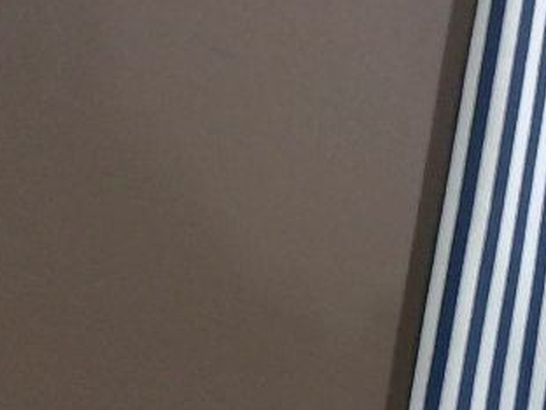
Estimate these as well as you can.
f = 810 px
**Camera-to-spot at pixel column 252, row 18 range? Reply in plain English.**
Roughly 17.0 centimeters from the viewpoint.

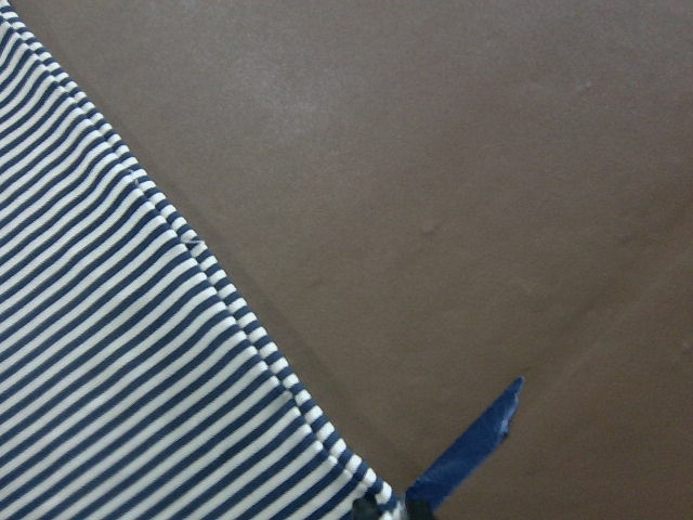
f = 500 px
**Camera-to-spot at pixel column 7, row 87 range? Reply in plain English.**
Roughly 20.1 centimeters from the viewpoint.

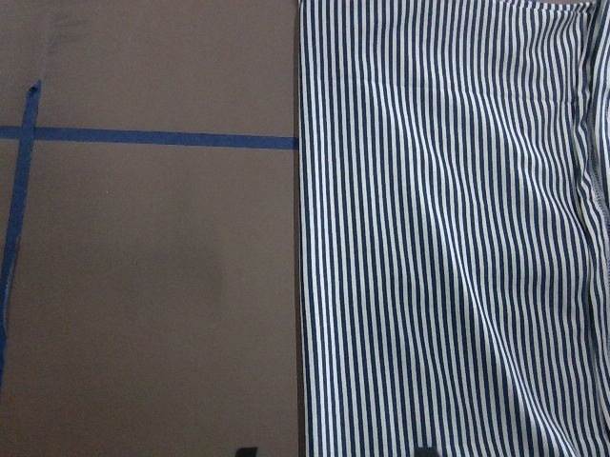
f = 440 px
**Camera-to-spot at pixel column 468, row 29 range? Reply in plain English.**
Roughly 36.7 centimeters from the viewpoint.

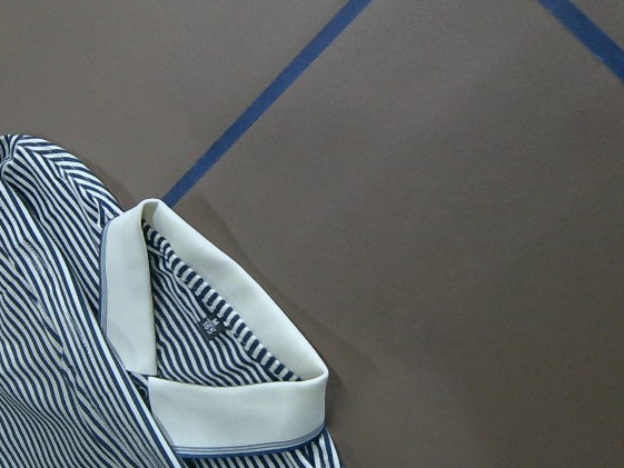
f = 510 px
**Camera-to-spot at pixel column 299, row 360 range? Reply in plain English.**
Roughly 29.8 centimeters from the viewpoint.

